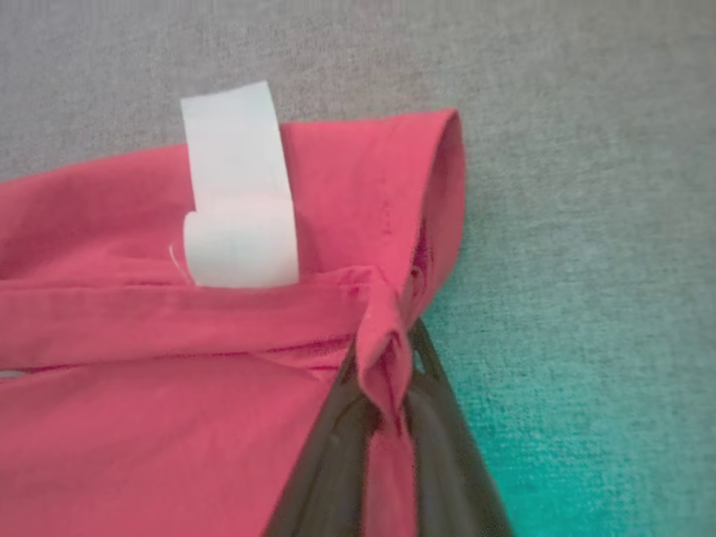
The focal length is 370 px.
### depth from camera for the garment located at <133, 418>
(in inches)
4.3

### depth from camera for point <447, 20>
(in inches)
4.7

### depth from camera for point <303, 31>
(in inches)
5.2

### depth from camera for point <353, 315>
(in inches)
3.8

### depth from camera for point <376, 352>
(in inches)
3.1

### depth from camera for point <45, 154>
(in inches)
5.8

